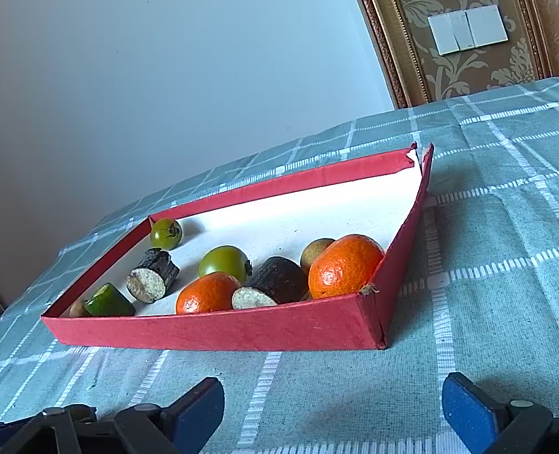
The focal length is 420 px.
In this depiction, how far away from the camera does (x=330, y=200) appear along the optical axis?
372 mm

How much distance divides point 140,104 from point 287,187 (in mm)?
681

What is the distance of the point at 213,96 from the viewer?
0.919m

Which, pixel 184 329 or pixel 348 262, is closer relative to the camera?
pixel 348 262

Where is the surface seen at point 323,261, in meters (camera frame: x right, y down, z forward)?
(0.023, 0.018, 0.218)

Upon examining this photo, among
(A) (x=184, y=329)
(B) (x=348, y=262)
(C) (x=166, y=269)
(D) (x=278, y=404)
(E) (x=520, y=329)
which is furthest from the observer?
(C) (x=166, y=269)

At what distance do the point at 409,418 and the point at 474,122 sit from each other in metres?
0.412

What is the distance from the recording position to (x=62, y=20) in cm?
85.1

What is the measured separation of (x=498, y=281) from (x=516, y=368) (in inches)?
2.46

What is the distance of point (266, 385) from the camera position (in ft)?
0.665

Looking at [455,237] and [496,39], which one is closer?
[455,237]

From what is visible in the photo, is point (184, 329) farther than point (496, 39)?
No

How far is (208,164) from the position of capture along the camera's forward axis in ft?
3.197

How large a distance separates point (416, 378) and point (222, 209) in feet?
1.005

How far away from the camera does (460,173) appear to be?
0.338m

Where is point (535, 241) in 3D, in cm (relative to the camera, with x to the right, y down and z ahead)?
(14.8, 0.5, 21.3)

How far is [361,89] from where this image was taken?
89.9cm

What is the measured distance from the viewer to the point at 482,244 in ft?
0.765

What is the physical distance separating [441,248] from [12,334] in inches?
20.44

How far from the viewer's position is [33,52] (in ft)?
2.867

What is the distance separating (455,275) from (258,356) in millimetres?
119

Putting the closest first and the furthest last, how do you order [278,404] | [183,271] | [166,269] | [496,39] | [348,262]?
[278,404], [348,262], [166,269], [183,271], [496,39]

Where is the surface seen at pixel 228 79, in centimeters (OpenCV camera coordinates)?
(-12.0, -33.3, 90.3)
